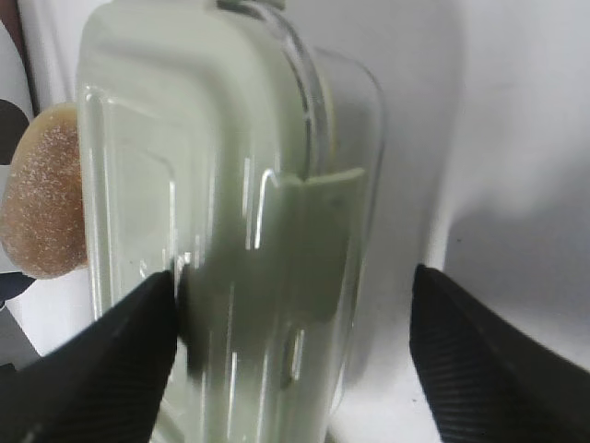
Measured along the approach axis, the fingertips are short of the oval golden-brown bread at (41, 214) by 0.118 m.
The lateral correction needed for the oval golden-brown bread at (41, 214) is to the left.
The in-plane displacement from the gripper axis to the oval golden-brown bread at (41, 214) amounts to 0.128 m left and 0.030 m down.
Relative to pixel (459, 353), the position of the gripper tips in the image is higher.
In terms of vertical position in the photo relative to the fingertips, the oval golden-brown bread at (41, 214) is further up.
